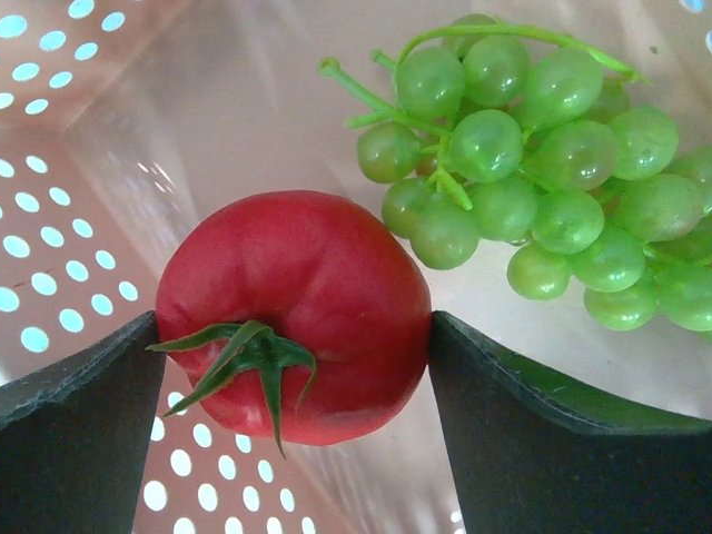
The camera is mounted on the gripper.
1. narrower than 4 centimetres, the red tomato at pixel column 303, row 279?
A. No
B. Yes
A
